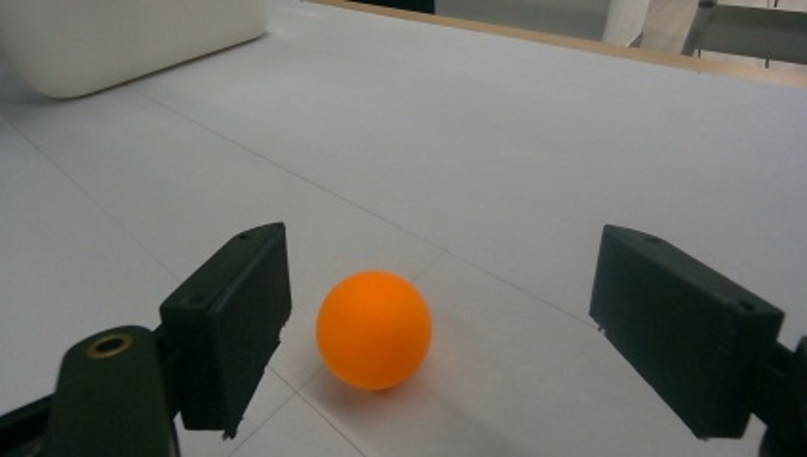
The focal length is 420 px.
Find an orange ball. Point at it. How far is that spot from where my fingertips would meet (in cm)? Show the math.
Where the fingertips would meet: at (435, 252), depth ≈ 11.2 cm
Orange ball: at (373, 318), depth ≈ 13.1 cm
Ahead = object depth - fingertip depth = 13.1 - 11.2 = 1.9 cm
Right of the fingertips ≈ -1.8 cm
Down from the fingertips ≈ 2.2 cm
Distance = sqrt(ahead^2 + right^2 + down^2) = sqrt(1.9^2 + (-1.8)^2 + 2.2^2) = 3.4 cm
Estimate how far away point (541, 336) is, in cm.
16.4
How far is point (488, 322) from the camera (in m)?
0.170
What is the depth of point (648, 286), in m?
0.079
